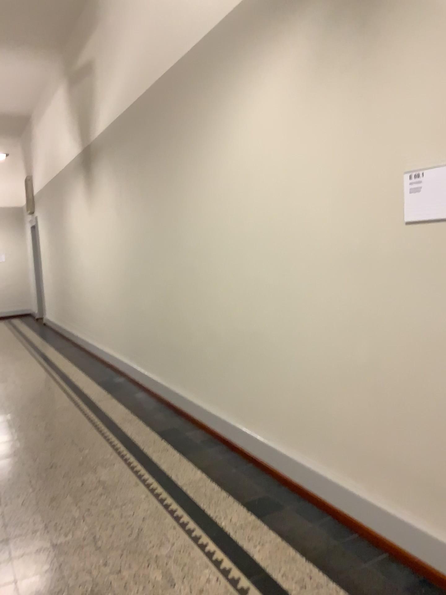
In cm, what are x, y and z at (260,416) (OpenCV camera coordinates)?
(25, 83, 329)

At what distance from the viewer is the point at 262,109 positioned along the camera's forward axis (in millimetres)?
2973

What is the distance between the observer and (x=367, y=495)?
2.41 m

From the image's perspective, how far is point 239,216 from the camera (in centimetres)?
331

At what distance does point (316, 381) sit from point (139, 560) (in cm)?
127

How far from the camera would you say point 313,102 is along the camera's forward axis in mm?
2561

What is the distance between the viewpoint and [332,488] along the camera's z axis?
103 inches

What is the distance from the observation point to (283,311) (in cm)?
295

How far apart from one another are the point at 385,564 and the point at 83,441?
259cm

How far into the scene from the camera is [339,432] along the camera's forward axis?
8.50 ft

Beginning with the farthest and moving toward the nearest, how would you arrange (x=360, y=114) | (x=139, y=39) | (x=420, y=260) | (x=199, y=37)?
(x=139, y=39), (x=199, y=37), (x=360, y=114), (x=420, y=260)

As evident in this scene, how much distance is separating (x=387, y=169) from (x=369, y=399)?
1075 mm

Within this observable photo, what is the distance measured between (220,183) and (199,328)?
3.83 feet

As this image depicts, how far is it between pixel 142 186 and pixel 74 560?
345cm

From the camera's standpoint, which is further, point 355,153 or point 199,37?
point 199,37

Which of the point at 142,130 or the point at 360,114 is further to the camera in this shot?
the point at 142,130

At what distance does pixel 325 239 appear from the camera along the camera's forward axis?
101 inches

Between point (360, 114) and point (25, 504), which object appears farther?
point (25, 504)

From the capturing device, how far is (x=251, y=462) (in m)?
3.38

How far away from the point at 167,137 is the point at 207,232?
3.68 feet

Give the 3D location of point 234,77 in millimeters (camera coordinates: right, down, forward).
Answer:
(83, -1403, 3229)

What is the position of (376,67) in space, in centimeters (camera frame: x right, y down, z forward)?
(68, -98, 217)

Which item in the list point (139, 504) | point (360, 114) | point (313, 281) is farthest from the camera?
point (139, 504)
